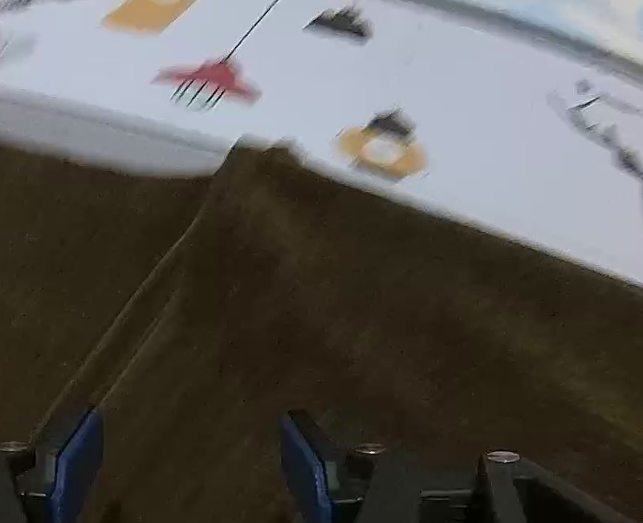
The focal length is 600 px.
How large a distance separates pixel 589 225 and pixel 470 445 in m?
0.233

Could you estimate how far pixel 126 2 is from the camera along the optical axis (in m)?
0.501

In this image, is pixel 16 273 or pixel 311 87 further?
pixel 311 87

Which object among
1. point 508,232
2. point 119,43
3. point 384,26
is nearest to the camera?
point 508,232

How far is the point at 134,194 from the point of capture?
297 millimetres

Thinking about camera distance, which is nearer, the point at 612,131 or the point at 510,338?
the point at 510,338

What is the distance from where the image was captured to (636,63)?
0.599 meters

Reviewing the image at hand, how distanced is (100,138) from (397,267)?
0.721ft

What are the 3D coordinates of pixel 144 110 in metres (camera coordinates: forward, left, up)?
(0.394, 0.118, 0.105)

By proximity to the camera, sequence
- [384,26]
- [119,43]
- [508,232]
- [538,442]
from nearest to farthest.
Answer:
[538,442] < [508,232] < [119,43] < [384,26]

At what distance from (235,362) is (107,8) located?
401mm

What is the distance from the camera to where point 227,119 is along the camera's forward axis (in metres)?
0.400

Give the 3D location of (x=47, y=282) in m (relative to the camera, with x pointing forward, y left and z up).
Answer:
(0.258, 0.125, -0.009)

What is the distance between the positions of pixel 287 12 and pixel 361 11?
76mm

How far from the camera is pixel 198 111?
403 mm

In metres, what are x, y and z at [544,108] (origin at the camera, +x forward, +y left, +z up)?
(0.490, -0.198, 0.131)

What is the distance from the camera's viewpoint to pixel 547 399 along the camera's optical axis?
24.1 centimetres

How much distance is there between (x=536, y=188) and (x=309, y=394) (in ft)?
0.848

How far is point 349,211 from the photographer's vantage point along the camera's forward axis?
268mm

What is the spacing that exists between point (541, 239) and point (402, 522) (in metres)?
0.330

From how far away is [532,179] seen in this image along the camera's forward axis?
1.369ft

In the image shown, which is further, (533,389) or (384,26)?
(384,26)

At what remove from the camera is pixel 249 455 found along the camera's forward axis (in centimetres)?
21.8
